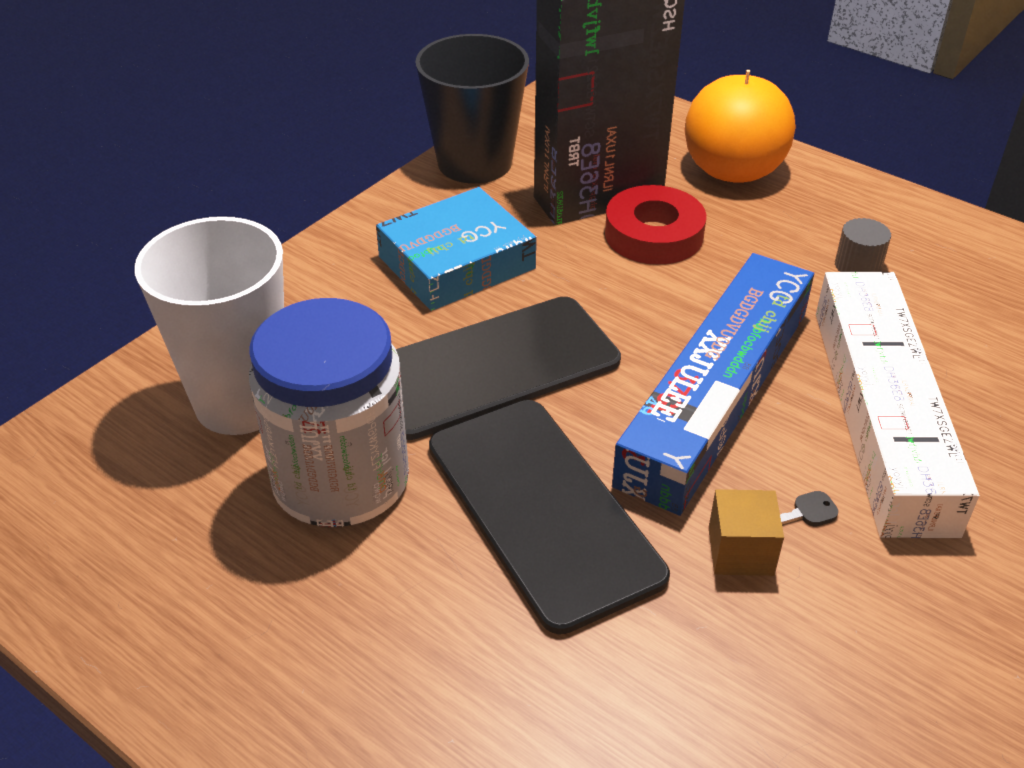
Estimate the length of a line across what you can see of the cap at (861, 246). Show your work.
Actual size ≈ 3.2 cm
Endpoints: (839, 241), (886, 252)
Apparent size = √((886 − 839)² + (252 − 241)²) = 48 px
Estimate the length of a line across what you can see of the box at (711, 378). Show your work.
Actual size ≈ 5.0 cm
Endpoints: (678, 358), (749, 402)
Apparent size = √((749 − 678)² + (402 − 358)²) = 84 px
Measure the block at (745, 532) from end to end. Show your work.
Actual size ≈ 4.4 cm
Endpoints: (745, 574), (746, 490)
Apparent size = √((746 − 745)² + (574 − 490)²) = 84 px
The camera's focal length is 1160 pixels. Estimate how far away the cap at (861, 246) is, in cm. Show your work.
Distance from the camera = focal length × actual size / apparent size = 1160 × 3.2 / 48 = 77.3 cm
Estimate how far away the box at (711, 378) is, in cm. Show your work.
Distance from the camera = focal length × actual size / apparent size = 1160 × 5.0 / 84 = 69.0 cm
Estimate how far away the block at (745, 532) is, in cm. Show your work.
Distance from the camera = focal length × actual size / apparent size = 1160 × 4.4 / 84 = 60.8 cm
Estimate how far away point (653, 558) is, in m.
0.61
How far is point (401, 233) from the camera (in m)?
0.79
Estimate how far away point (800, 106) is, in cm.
259.6
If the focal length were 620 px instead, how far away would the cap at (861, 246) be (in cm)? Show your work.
Distance from the camera = focal length × actual size / apparent size = 620 × 3.2 / 48 = 41.3 cm
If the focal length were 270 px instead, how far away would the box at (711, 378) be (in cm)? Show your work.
Distance from the camera = focal length × actual size / apparent size = 270 × 5.0 / 84 = 16.1 cm
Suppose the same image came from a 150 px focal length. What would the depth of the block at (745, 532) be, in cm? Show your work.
Distance from the camera = focal length × actual size / apparent size = 150 × 4.4 / 84 = 7.9 cm
